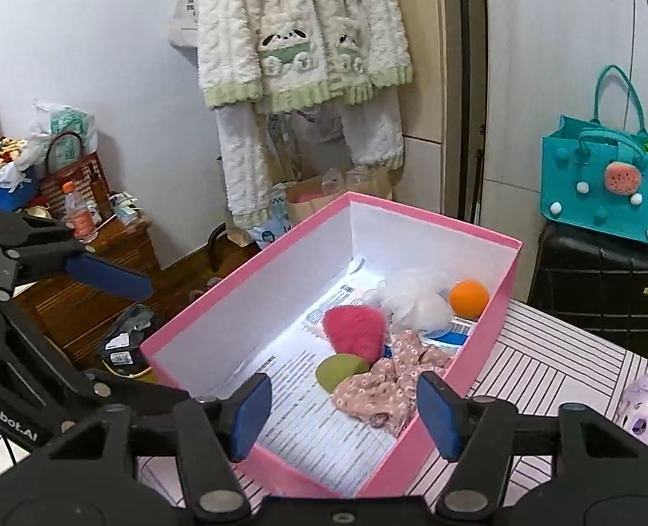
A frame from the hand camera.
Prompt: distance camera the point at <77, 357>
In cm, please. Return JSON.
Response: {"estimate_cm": 102.3}

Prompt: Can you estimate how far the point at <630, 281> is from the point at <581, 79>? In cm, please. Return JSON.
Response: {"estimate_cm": 47.1}

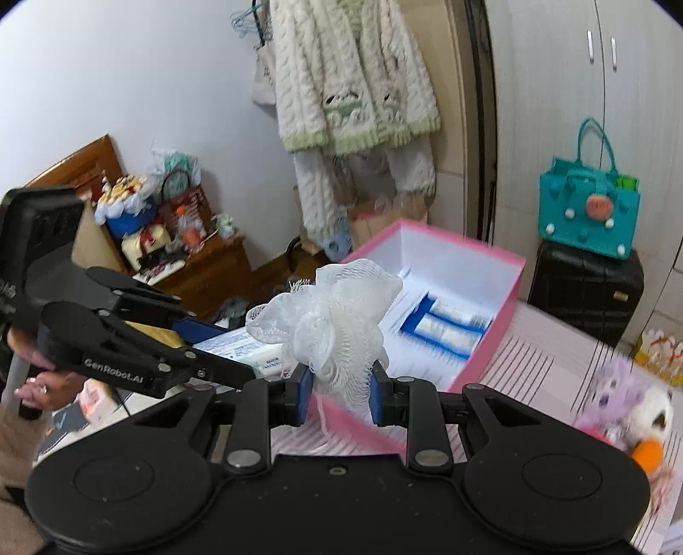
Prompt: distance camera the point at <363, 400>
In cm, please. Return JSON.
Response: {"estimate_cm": 12.5}

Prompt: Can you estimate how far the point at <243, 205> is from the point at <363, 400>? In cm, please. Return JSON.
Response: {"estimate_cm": 150.5}

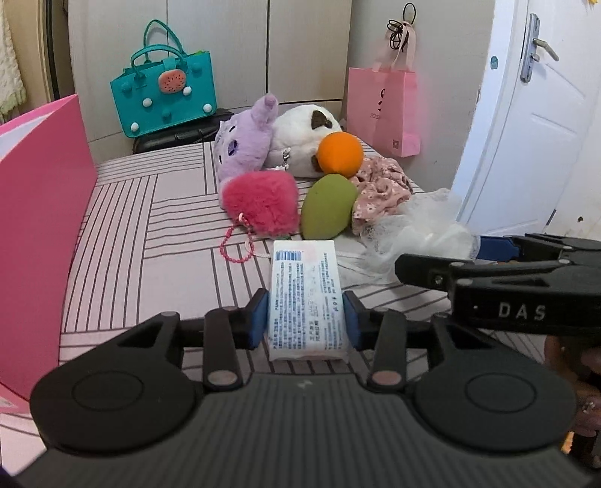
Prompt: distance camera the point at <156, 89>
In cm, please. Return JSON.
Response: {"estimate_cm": 63.3}

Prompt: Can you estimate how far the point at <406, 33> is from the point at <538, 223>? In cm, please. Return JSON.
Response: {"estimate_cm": 110.5}

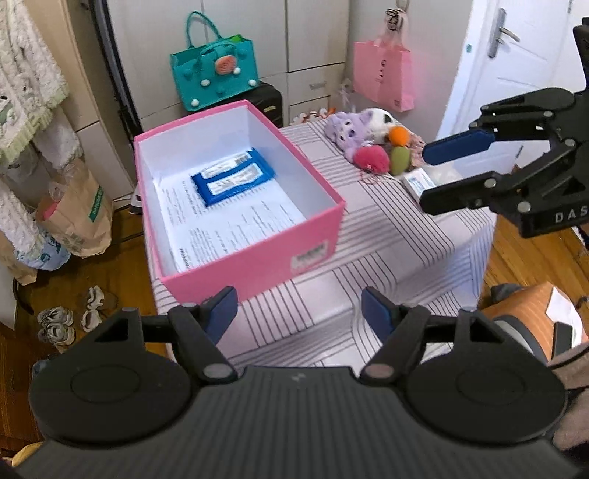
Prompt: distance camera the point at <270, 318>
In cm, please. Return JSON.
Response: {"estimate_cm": 31.8}

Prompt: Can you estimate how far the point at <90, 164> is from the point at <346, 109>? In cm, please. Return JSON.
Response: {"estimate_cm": 131.5}

